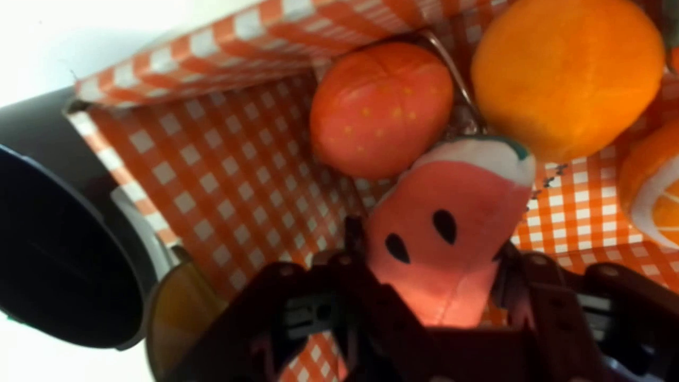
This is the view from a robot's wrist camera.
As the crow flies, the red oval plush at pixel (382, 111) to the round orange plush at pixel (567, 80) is 5.5 cm.
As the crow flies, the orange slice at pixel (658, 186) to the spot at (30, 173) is 27.9 cm.
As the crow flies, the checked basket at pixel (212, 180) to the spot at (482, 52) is 9.9 cm.
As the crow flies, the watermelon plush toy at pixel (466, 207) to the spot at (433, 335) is 4.5 cm.
